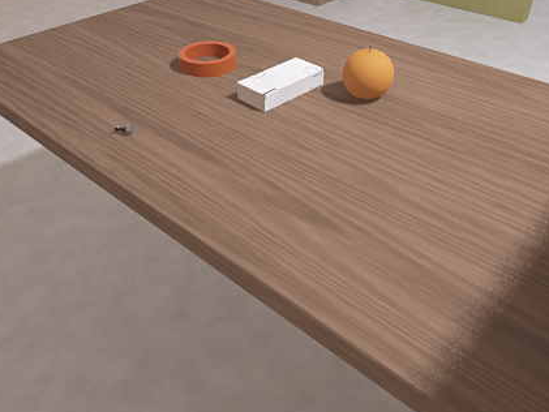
From the camera, how far is the spot at pixel [183, 63]?
a) 0.503m
b) 0.291m
c) 0.169m
d) 0.868m
d

The spot at pixel [347, 73] and the spot at pixel [468, 294]: distance?
a) 0.398m
b) 0.194m
a

The box near [279, 84] nearer to the lens than the spot at pixel [539, 277]?
a) No
b) Yes
a

Say the depth of the spot at pixel [468, 294].
a) 2.270m
b) 0.494m
c) 1.059m
b

Can you measure the spot at pixel [539, 277] to the box near [279, 84]?
a) 0.192m
b) 0.126m
c) 0.293m
d) 0.447m
d

How far would I have to move to get from the spot at pixel [380, 84] to the spot at pixel [183, 63] in a straight line?
a) 1.006m
b) 0.577m
c) 0.331m
d) 0.190m
c

How far back from the lens is the spot at pixel [284, 102]?
a) 0.793m
b) 0.407m
c) 1.543m
a

how far apart the spot at pixel [284, 102] and the spot at pixel [107, 303]
a) 1.793m
b) 2.739m
c) 1.173m
d) 0.768m
d

